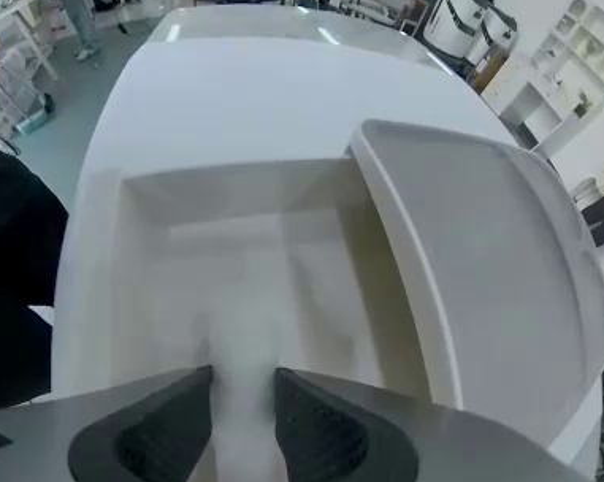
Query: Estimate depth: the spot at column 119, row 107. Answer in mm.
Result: about 218 mm
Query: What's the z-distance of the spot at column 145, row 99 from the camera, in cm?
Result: about 23.0 cm
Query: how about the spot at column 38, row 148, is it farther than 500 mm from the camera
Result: yes
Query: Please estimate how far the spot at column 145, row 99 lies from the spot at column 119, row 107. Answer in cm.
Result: about 3.3 cm
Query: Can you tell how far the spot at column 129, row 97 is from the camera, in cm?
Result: about 22.7 cm
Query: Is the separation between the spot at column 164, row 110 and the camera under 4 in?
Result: no
